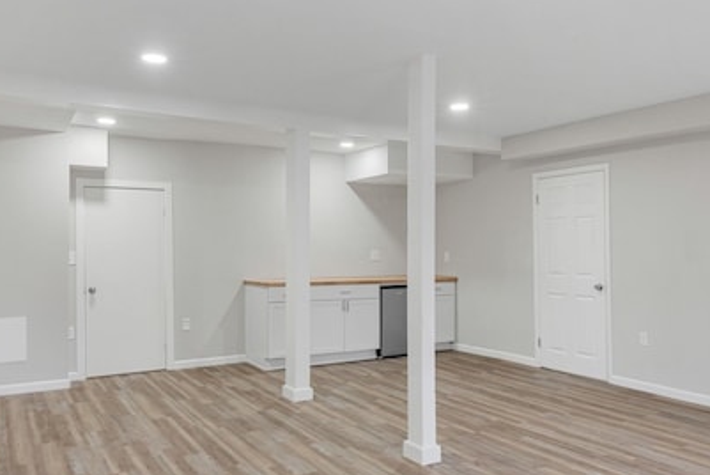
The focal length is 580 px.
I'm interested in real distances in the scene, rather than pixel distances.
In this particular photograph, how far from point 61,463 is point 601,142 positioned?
4.86m

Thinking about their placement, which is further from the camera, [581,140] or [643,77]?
[581,140]

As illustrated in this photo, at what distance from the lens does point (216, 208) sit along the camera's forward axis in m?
6.44

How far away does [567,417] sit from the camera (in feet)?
14.2

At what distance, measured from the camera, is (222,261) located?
6.46m

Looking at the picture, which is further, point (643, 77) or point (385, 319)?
point (385, 319)

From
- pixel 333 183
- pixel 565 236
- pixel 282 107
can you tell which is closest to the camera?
pixel 282 107

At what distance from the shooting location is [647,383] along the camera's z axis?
200 inches

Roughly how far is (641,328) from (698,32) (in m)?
2.86

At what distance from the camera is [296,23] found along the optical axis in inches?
120

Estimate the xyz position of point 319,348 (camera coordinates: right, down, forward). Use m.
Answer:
(-0.38, 1.21, 6.33)

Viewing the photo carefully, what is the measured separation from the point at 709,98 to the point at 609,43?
159 centimetres

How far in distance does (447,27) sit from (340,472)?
253 centimetres

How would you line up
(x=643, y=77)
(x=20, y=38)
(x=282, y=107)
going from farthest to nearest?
1. (x=282, y=107)
2. (x=643, y=77)
3. (x=20, y=38)

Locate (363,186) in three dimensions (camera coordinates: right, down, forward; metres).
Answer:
(0.12, -0.64, 7.41)

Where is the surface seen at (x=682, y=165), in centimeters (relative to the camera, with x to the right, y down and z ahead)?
(276, -60, 482)

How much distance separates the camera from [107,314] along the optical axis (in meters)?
5.86

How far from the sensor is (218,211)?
645 cm

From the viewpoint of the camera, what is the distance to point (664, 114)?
4.65 metres

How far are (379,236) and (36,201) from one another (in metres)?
3.90

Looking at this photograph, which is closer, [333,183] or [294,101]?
[294,101]

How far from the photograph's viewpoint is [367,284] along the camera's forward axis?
6.66 meters

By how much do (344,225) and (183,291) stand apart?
211 cm
